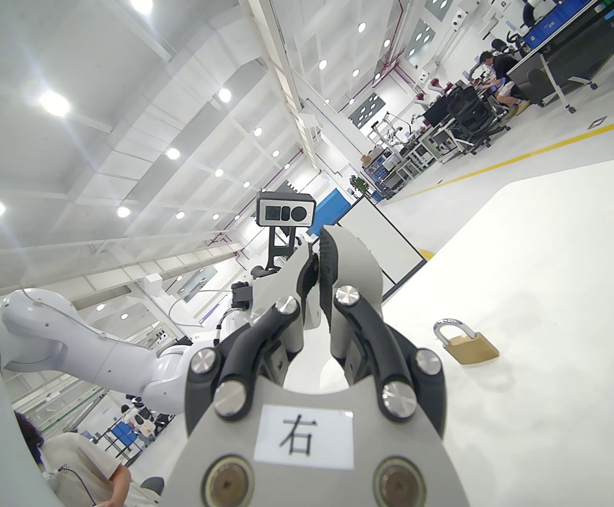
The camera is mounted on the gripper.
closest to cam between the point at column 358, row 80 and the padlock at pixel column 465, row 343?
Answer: padlock at pixel column 465, row 343
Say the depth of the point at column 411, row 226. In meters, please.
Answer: 3.486
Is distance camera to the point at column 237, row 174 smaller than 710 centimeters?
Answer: yep
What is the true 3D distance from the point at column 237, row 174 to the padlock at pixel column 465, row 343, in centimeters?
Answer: 593.0
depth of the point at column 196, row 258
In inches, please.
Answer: 231.8
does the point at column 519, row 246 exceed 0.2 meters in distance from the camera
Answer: yep
